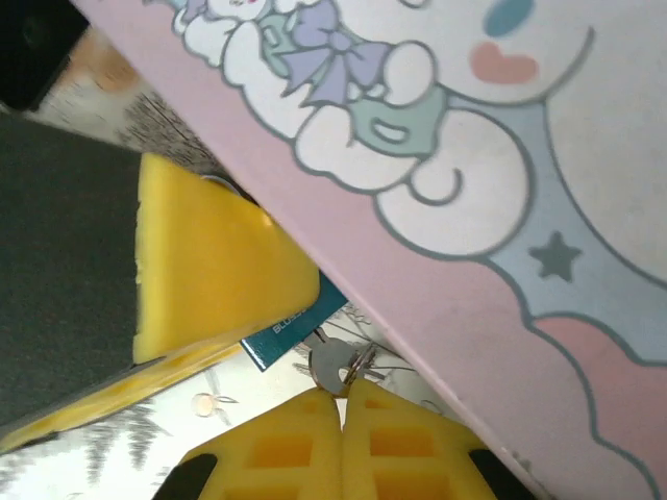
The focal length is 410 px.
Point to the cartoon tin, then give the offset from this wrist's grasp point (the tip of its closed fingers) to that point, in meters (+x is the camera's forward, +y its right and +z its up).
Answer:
(459, 177), offset (-0.040, 0.015, 0.045)

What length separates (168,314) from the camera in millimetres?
63

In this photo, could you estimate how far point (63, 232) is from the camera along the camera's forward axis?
6.4 cm

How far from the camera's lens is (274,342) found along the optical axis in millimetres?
86

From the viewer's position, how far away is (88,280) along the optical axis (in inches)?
2.47

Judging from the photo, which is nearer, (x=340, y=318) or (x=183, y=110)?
(x=183, y=110)

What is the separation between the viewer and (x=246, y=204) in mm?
79

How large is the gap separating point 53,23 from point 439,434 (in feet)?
0.469

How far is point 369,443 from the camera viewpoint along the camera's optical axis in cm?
6.7

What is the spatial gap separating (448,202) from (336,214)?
0.052 ft

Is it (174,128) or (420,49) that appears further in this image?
(174,128)

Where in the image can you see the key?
[329,365]

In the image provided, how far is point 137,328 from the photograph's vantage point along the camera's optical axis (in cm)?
6.2

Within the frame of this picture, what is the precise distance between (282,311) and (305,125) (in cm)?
3.6

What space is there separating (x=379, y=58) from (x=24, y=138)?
60mm

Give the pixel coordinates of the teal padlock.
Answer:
(292, 321)

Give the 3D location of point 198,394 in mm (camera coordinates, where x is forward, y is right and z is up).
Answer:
(140, -48, -50)

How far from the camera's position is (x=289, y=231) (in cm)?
6.3

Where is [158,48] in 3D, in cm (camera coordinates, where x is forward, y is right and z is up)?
(7.7, -3.4, 3.8)
